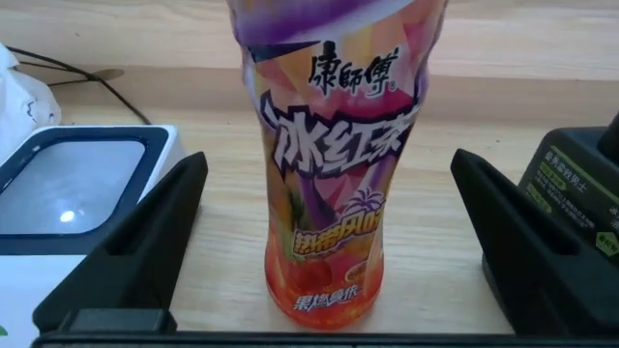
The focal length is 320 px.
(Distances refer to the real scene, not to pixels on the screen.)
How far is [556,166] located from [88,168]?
0.23 metres

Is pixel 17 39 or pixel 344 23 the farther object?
pixel 17 39

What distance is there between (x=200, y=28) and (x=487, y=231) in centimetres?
46.0

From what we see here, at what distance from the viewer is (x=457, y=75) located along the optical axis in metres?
0.44

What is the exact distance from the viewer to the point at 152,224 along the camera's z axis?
0.277ft

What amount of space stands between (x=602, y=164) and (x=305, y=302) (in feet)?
0.43

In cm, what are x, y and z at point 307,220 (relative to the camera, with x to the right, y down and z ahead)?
(0.0, 1.7, 11.2)

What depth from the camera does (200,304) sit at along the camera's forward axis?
182 millimetres

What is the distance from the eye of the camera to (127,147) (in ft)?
0.62

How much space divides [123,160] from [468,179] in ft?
0.58

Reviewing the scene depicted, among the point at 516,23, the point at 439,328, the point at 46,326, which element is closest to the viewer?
the point at 46,326

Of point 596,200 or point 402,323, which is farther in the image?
point 402,323

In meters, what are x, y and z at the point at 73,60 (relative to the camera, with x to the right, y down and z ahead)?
(-0.365, -0.178, 0.490)

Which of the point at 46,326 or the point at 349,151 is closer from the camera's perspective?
the point at 46,326

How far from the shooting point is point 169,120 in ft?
1.16

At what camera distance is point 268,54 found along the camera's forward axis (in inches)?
2.97

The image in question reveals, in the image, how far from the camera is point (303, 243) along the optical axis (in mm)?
122

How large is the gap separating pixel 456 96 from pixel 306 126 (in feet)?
1.22

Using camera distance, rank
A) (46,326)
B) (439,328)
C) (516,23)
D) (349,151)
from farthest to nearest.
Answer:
(516,23), (439,328), (349,151), (46,326)

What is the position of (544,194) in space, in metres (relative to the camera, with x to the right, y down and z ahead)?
(0.108, 0.009, 0.142)

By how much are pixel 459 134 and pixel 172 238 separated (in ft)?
1.02

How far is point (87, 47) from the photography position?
47.7 centimetres

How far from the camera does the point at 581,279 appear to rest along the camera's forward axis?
6.7 centimetres
